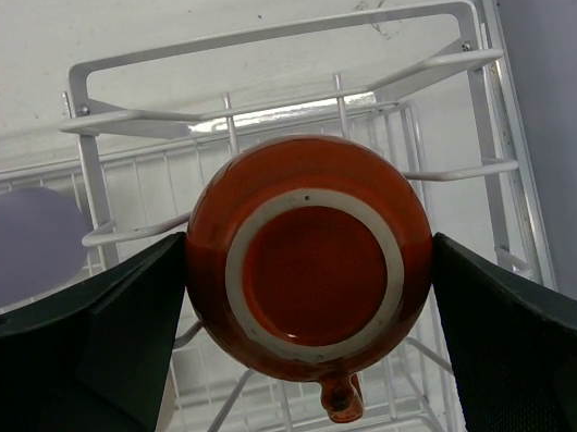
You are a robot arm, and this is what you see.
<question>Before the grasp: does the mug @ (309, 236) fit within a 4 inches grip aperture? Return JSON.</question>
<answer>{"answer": true}</answer>
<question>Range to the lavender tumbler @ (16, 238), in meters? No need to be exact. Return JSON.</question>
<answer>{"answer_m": 0.28}</answer>
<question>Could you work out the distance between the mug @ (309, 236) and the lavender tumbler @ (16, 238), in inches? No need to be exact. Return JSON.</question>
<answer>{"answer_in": 10}</answer>
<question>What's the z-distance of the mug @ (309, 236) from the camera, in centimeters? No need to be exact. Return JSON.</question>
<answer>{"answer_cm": 12}</answer>
